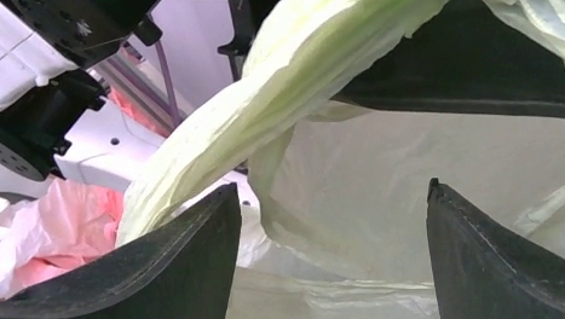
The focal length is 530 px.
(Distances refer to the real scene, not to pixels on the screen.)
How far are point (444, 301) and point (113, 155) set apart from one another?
0.365 m

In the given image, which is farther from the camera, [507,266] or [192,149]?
[192,149]

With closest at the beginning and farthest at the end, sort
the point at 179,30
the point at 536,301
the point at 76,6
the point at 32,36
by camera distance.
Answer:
the point at 536,301 → the point at 76,6 → the point at 32,36 → the point at 179,30

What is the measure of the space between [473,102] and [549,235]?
0.112 feet

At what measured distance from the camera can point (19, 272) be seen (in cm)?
69.4

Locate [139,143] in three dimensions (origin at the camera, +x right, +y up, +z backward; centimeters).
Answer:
(-11.6, 1.4, -44.7)

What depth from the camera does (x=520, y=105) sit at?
0.102 m

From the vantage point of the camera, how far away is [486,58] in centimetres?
10.5

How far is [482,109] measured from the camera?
0.354 feet

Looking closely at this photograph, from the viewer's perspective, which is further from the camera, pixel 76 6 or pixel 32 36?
pixel 32 36

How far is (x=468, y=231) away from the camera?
10.3 centimetres

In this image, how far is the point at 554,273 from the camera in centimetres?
8.1

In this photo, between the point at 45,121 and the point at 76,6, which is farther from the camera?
the point at 45,121

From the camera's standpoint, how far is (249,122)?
0.107m

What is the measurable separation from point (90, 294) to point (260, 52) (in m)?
0.055

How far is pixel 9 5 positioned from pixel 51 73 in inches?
2.65

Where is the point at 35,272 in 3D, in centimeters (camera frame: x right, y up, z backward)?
(-30.2, -13.8, -69.1)

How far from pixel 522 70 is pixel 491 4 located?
0.64 inches

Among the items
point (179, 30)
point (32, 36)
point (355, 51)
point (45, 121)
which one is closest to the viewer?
point (355, 51)

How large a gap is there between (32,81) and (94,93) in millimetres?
97

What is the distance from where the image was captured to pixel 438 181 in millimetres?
143

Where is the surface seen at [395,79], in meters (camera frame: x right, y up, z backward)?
(0.027, 0.019, -0.122)

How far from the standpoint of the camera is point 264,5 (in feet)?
0.427
